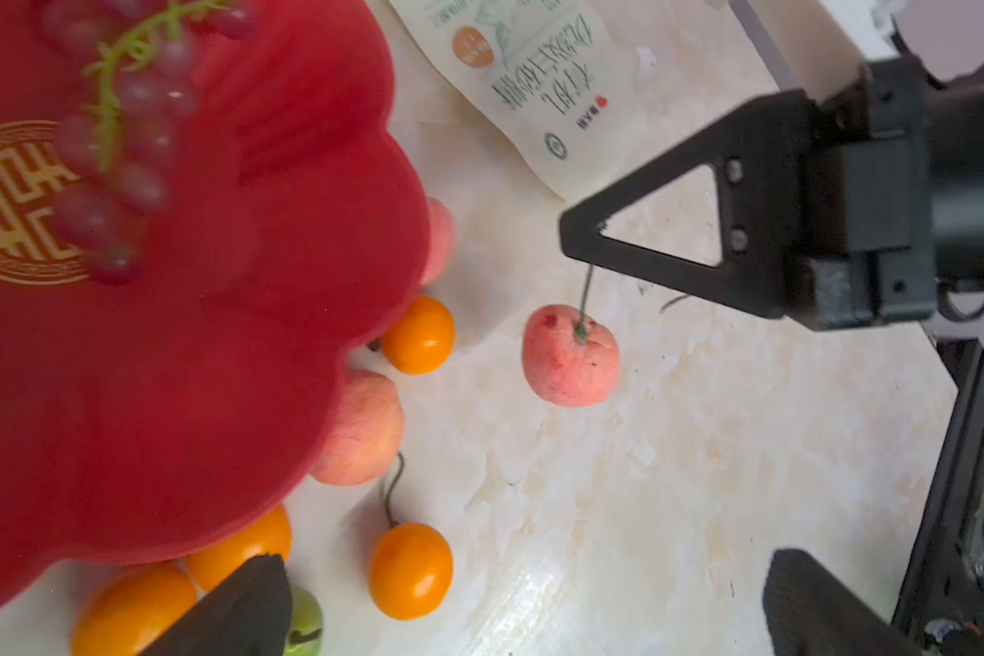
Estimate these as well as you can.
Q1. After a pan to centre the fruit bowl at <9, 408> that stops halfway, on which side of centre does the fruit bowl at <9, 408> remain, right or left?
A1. left

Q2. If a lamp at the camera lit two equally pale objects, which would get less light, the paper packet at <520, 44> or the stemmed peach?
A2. the paper packet

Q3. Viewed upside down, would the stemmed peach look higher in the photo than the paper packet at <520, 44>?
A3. yes

